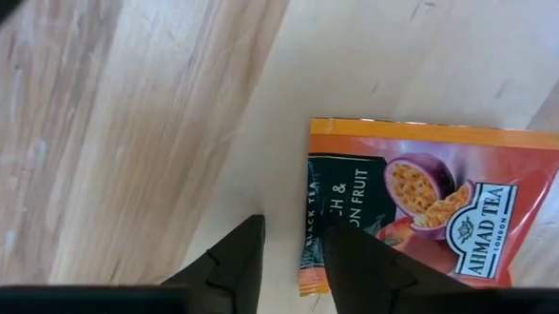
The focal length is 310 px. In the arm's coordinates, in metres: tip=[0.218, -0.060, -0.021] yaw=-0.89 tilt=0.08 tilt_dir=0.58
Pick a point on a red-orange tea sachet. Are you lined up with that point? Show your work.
Red-orange tea sachet: pixel (415, 205)
Where the gripper would land: (293, 228)
Error right in the picture ≈ 0.036 m
Error up in the picture ≈ 0.014 m
Picture right, in the arm's axes = (cos(yaw), sin(yaw)) = (cos(-0.89), sin(-0.89)) = (0.629, -0.777)
Picture up, in the arm's axes = (-sin(yaw), cos(yaw)) = (0.777, 0.629)
Move = error right × picture right + error up × picture up = 0.036 × (0.629, -0.777) + 0.014 × (0.777, 0.629) = (0.034, -0.019) m
New position = tip + move = (0.218, -0.060) + (0.034, -0.019) = (0.252, -0.079) m
Distance to move = √(0.034² + (-0.019)²) = 0.039 m
Lined up (within 0.02 m)? 0.039 ≥ 0.02, so no
